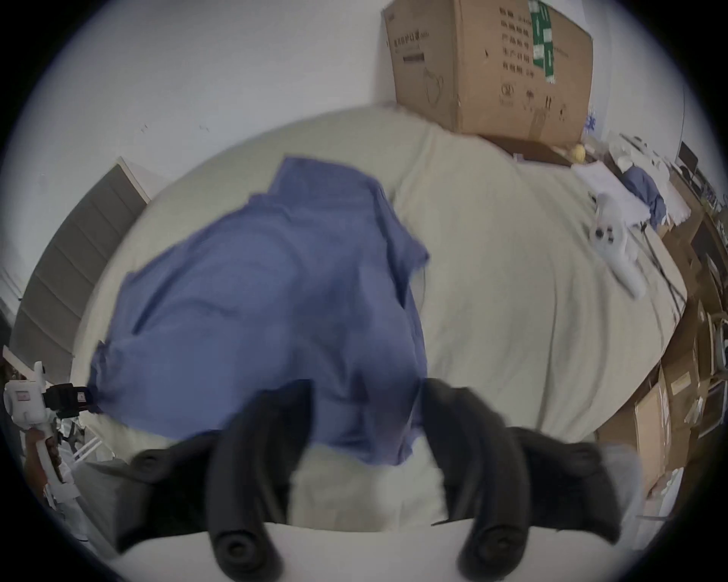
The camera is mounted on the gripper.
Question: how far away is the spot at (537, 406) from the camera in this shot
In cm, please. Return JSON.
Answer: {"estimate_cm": 11.9}

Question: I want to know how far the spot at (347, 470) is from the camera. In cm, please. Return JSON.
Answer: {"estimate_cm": 12.3}

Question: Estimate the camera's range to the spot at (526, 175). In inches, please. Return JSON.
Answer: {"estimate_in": 11.1}

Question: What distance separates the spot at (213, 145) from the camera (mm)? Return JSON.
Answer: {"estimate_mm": 742}

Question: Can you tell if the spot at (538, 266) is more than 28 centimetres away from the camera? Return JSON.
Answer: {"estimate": false}

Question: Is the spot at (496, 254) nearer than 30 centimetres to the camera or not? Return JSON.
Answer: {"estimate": true}

